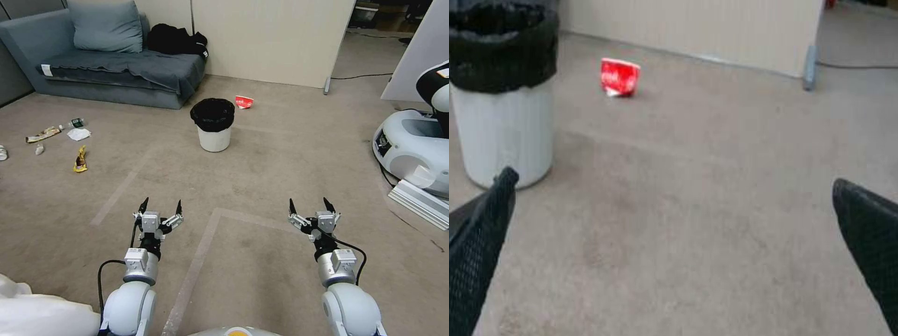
lens-to-surface at 512,137 distance ... 74.2 cm
camera range to the surface at 580,15 ... 184.7 cm
camera-nearest of the bin at 498,95 and the surface at 704,9 ... the bin at 498,95
the surface at 833,305 distance to camera ... 64.3 cm
distance camera to the surface at 487,168 ... 75.6 cm
closest between the surface at 556,135 and the surface at 588,47 ... the surface at 556,135
real distance the bin at 498,95 to the surface at 556,135 ... 31.7 cm
the surface at 588,47 distance from the surface at 580,15 ... 21.5 cm
